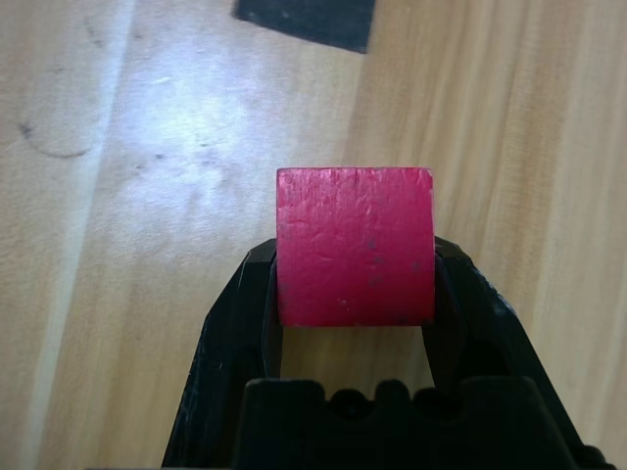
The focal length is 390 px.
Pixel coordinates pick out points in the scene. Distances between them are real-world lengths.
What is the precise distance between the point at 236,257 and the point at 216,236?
0.40 inches

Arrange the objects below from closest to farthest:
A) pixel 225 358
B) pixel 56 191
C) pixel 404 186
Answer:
1. pixel 225 358
2. pixel 404 186
3. pixel 56 191

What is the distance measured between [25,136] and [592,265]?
20.8 cm

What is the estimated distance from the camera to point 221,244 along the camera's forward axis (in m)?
0.133

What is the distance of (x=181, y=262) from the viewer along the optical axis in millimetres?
131

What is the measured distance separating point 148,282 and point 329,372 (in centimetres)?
7.0

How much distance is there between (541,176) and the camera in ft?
0.473

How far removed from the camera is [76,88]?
0.425 ft

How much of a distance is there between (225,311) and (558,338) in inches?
4.96

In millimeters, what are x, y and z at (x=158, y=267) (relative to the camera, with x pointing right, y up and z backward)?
(-51, -11, -130)

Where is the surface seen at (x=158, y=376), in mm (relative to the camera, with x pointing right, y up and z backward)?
(-51, -48, -129)

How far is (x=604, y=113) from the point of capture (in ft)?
0.485

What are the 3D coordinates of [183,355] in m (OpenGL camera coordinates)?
(-0.043, -0.041, -0.130)

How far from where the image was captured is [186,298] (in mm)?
131

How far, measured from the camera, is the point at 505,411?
0.057 meters

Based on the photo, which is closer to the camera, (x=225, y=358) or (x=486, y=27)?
(x=225, y=358)

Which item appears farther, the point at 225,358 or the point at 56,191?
the point at 56,191

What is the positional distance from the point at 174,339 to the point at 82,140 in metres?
0.074

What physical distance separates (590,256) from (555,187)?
0.029m

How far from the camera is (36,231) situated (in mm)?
127

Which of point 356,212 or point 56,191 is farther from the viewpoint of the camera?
point 56,191

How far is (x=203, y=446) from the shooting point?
2.46 inches

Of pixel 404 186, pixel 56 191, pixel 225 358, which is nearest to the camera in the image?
pixel 225 358
